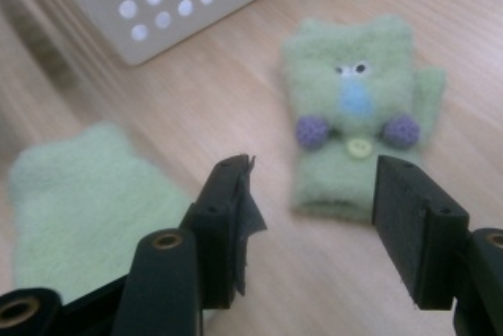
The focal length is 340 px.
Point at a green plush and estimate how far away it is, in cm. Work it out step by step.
Location: (364, 99)
Opposite edges: (294, 121), (435, 115)
Size in the image = √((435 − 294)² + (121 − 115)²) = 141 px
Real size ≈ 7.1 cm
Depth = focal length × real size / size in the image = 340 × 7.1 / 141 = 17.1 cm
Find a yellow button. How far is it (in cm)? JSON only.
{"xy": [359, 146], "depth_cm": 15.4}
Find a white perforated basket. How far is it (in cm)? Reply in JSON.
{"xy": [147, 5], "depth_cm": 17.9}
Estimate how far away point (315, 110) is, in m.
0.158
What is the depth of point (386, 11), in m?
0.219
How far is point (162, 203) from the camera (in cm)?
14.2
